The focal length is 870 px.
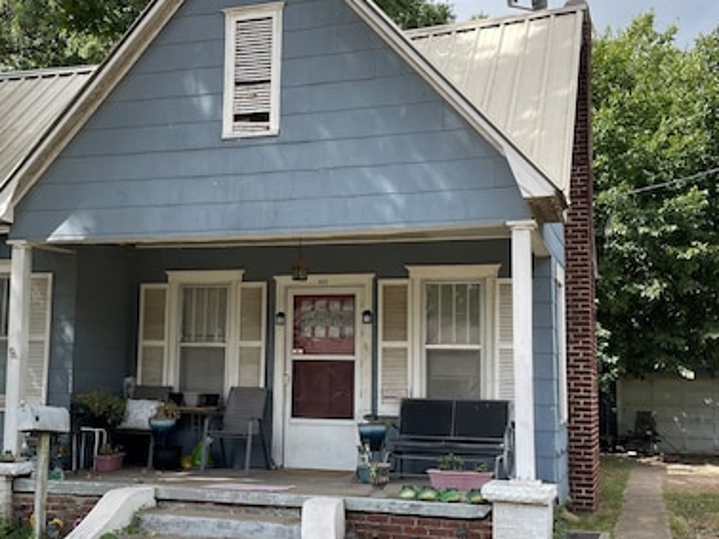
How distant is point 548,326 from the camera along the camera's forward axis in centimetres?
898

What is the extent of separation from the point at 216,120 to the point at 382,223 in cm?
193

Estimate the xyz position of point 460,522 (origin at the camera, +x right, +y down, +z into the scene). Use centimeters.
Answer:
(81, 204, 702)

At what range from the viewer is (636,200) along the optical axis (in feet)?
62.6

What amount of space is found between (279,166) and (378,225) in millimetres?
1110

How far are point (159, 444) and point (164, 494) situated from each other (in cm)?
208

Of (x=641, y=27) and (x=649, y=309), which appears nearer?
(x=649, y=309)

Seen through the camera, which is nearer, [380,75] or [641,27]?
[380,75]

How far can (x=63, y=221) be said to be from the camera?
831cm

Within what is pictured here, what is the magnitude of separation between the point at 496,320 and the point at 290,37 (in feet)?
12.2

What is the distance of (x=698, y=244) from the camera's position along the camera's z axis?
18.4m

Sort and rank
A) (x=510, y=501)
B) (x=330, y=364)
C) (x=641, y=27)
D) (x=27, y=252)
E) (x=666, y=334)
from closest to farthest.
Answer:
(x=510, y=501)
(x=27, y=252)
(x=330, y=364)
(x=666, y=334)
(x=641, y=27)

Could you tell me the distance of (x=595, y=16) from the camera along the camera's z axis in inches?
934

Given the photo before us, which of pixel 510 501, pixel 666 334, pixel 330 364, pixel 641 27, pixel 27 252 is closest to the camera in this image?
pixel 510 501

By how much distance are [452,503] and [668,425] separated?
1622cm

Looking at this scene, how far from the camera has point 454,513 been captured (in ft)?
23.0

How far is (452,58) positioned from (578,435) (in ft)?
15.6

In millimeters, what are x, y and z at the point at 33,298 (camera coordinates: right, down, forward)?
(-3649, 320, 9474)

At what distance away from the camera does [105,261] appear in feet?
33.0

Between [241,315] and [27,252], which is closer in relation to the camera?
[27,252]

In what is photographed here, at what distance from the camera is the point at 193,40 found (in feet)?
27.1

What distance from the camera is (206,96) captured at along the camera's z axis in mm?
8131

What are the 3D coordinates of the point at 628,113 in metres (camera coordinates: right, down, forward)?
(6.13, -3.58, 20.32)
